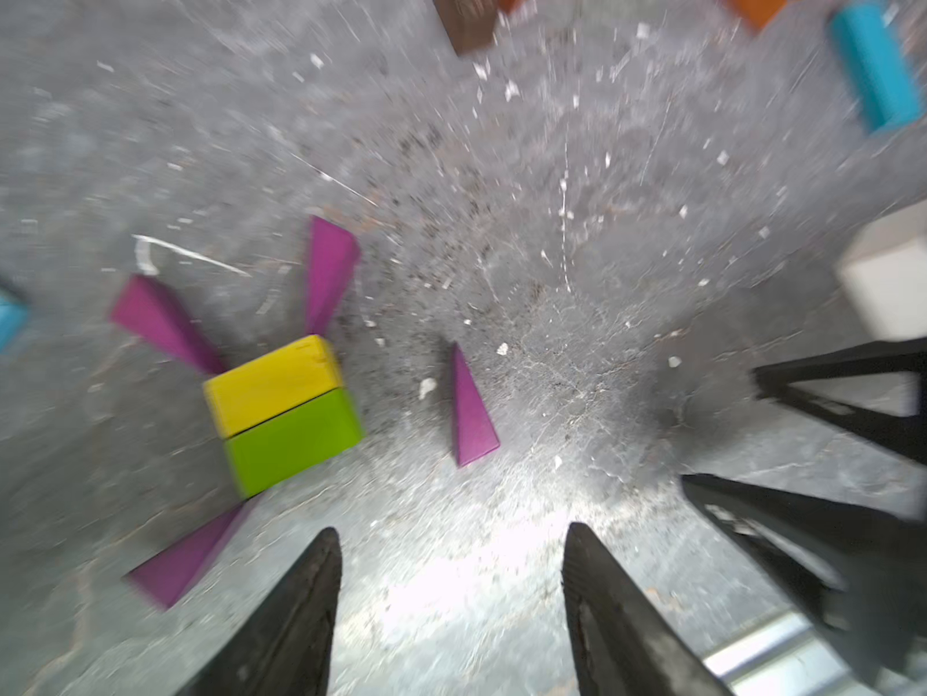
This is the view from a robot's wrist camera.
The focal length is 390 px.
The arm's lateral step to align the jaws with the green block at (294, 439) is 8 centimetres to the left.
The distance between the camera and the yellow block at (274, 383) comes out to 20 centimetres.
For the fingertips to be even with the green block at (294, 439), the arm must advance 9 centimetres.
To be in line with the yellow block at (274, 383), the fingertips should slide 9 centimetres to the left.
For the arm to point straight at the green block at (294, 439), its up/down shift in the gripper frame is 5 centimetres down.
